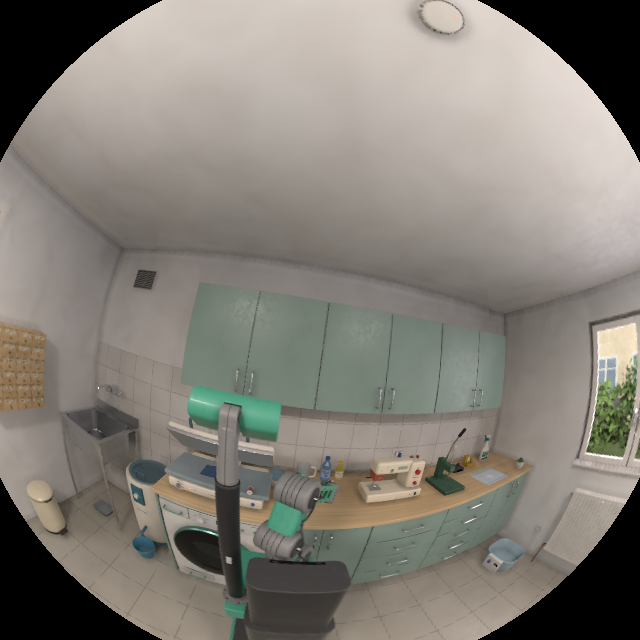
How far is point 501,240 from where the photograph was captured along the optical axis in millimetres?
795

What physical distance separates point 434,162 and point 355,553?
1936 millimetres

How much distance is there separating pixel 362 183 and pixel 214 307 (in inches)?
39.32

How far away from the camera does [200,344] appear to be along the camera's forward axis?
3.580 ft

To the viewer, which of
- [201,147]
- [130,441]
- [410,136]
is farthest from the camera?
[130,441]

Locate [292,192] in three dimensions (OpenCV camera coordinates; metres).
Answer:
(-0.122, -0.564, 0.832)

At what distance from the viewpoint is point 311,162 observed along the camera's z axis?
652 millimetres

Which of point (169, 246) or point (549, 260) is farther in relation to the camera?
point (169, 246)

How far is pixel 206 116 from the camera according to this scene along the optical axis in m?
0.413

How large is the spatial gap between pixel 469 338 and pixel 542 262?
0.782 metres

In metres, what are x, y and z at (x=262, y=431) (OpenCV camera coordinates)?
(-0.105, 0.203, 0.346)

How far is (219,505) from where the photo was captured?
10.91 inches

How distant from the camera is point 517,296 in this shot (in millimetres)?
1324

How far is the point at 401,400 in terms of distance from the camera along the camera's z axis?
46.46 inches

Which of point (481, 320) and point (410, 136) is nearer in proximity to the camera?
point (410, 136)

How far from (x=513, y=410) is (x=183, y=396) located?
2.990 metres

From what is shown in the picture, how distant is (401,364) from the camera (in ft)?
3.998

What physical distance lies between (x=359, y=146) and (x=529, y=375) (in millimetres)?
2333

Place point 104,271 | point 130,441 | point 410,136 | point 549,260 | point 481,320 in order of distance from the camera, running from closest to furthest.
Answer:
point 410,136
point 549,260
point 130,441
point 104,271
point 481,320

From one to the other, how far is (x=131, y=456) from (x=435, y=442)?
2.707m

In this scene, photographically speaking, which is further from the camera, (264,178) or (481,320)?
(481,320)

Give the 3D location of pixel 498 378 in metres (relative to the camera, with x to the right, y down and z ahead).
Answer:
(1.484, 0.486, 1.307)

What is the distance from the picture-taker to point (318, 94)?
1.204 feet
